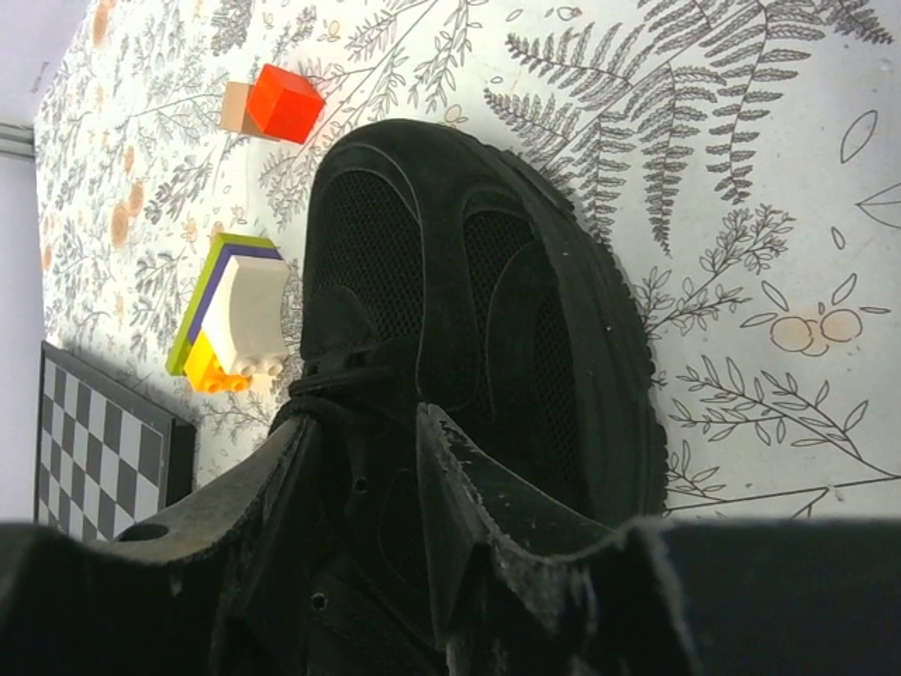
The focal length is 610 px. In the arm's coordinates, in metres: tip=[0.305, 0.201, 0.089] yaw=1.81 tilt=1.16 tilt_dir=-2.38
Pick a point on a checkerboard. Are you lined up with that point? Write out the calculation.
Checkerboard: at (114, 444)
Going straight down, the gripper lands at: (406, 416)
Gap right in the picture ≈ -0.358 m
Gap up in the picture ≈ -0.043 m
Picture right, in the arm's axes = (cos(yaw), sin(yaw)) = (cos(1.81), sin(1.81)) = (-0.237, 0.972)
Picture up, in the arm's axes = (-sin(yaw), cos(yaw)) = (-0.972, -0.237)
Move = gap right * picture right + gap up * picture up = -0.358 * (-0.237, 0.972) + (-0.043) * (-0.972, -0.237) = (0.127, -0.338) m
New position = tip + move = (0.305, 0.201) + (0.127, -0.338) = (0.432, -0.137) m
Length of the move = sqrt(0.127^2 + (-0.338)^2) = 0.361 m
Lined up (within 0.02 m)? 0.361 >= 0.02, so no
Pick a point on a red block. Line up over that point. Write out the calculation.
Red block: at (285, 104)
Going straight down, the gripper lands at: (406, 416)
Gap right in the picture ≈ -0.132 m
Gap up in the picture ≈ 0.140 m
Picture right, in the arm's axes = (cos(yaw), sin(yaw)) = (cos(1.81), sin(1.81)) = (-0.237, 0.972)
Picture up, in the arm's axes = (-sin(yaw), cos(yaw)) = (-0.972, -0.237)
Move = gap right * picture right + gap up * picture up = -0.132 * (-0.237, 0.972) + 0.140 * (-0.972, -0.237) = (-0.105, -0.161) m
New position = tip + move = (0.305, 0.201) + (-0.105, -0.161) = (0.200, 0.040) m
Length of the move = sqrt((-0.105)^2 + (-0.161)^2) = 0.192 m
Lined up before moving (within 0.02 m)? 0.192 >= 0.02, so no
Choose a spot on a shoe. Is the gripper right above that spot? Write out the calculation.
Shoe: at (472, 317)
Going straight down, the gripper lands at: (406, 416)
Gap right in the picture ≈ 0.007 m
Gap up in the picture ≈ 0.026 m
Picture right, in the arm's axes = (cos(yaw), sin(yaw)) = (cos(1.81), sin(1.81)) = (-0.237, 0.972)
Picture up, in the arm's axes = (-sin(yaw), cos(yaw)) = (-0.972, -0.237)
Move = gap right * picture right + gap up * picture up = 0.007 * (-0.237, 0.972) + 0.026 * (-0.972, -0.237) = (-0.027, 0.001) m
New position = tip + move = (0.305, 0.201) + (-0.027, 0.001) = (0.278, 0.202) m
Length of the move = sqrt((-0.027)^2 + 0.001^2) = 0.027 m
Lined up (within 0.02 m)? 0.027 >= 0.02, so no
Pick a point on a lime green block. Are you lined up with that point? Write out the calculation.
Lime green block: at (227, 238)
Going straight down, the gripper lands at: (406, 416)
Gap right in the picture ≈ -0.172 m
Gap up in the picture ≈ 0.080 m
Picture right, in the arm's axes = (cos(yaw), sin(yaw)) = (cos(1.81), sin(1.81)) = (-0.237, 0.972)
Picture up, in the arm's axes = (-sin(yaw), cos(yaw)) = (-0.972, -0.237)
Move = gap right * picture right + gap up * picture up = -0.172 * (-0.237, 0.972) + 0.080 * (-0.972, -0.237) = (-0.037, -0.186) m
New position = tip + move = (0.305, 0.201) + (-0.037, -0.186) = (0.268, 0.015) m
Length of the move = sqrt((-0.037)^2 + (-0.186)^2) = 0.190 m
Lined up (within 0.02 m)? 0.190 >= 0.02, so no
